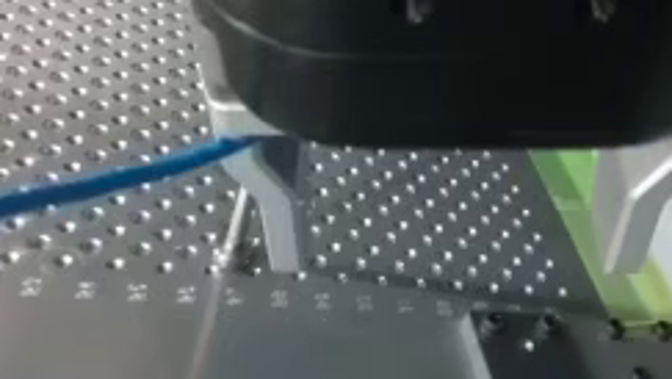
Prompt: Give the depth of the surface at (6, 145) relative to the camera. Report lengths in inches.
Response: 15.8

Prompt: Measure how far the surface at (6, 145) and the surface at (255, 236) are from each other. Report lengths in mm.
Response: 121

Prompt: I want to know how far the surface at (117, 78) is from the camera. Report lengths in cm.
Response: 46.0

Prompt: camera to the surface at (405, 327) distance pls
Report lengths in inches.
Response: 14.8

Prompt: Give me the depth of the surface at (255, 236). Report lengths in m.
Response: 0.396

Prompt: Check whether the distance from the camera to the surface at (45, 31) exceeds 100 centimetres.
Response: No.

